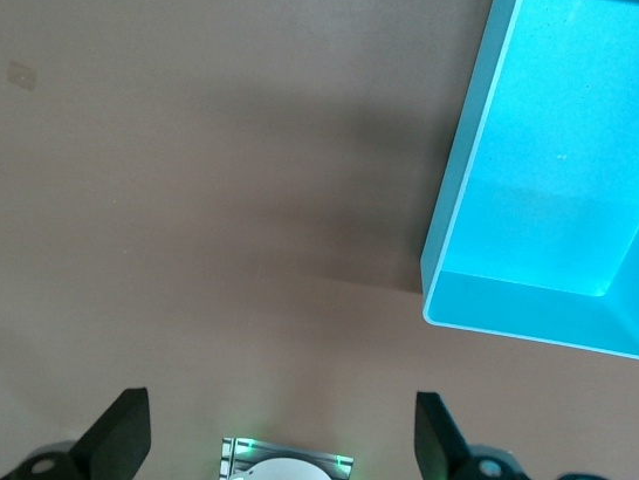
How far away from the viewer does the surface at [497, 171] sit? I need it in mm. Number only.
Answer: 474
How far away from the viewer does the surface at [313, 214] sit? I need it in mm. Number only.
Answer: 508
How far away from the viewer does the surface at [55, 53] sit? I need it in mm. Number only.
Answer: 452
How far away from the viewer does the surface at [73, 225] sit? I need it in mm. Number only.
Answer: 536
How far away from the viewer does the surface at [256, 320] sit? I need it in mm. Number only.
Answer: 575
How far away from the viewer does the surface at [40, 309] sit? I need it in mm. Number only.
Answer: 593
